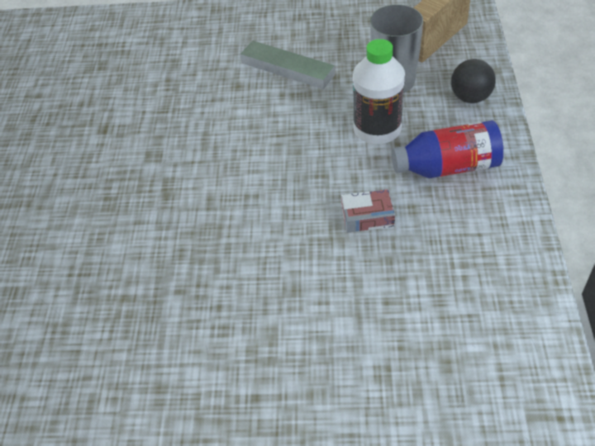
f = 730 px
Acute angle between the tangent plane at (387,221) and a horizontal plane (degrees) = 90
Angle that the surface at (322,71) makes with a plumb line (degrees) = 89
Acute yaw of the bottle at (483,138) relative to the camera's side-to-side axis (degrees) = 10
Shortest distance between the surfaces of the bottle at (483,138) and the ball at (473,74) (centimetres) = 5.7
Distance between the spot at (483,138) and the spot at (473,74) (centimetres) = 11.4
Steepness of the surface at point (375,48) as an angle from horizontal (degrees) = 0
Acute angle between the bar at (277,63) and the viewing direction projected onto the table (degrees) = 56
